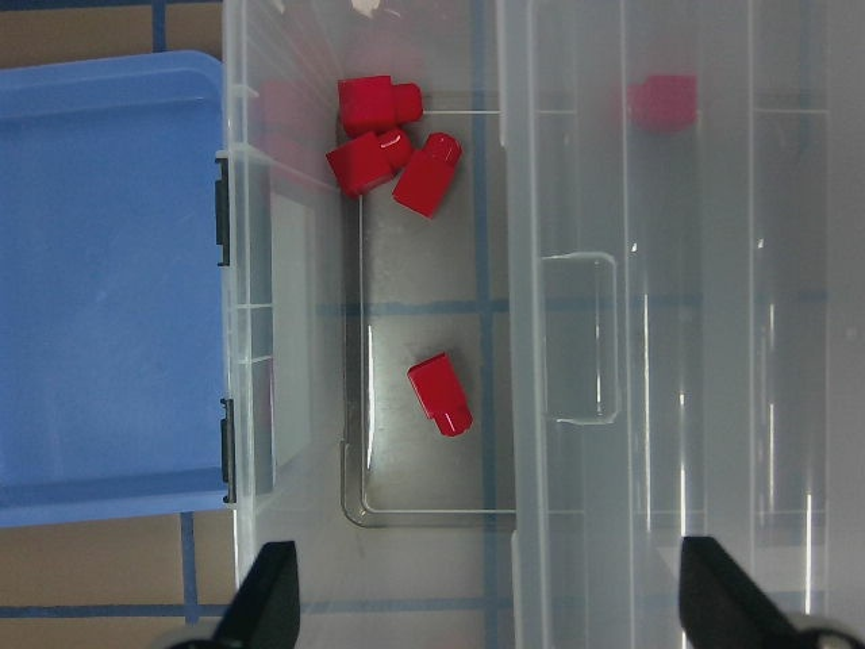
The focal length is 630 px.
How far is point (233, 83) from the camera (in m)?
0.304
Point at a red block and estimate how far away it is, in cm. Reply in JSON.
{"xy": [434, 379], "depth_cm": 44.3}
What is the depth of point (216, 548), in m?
0.492
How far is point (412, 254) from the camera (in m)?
0.472
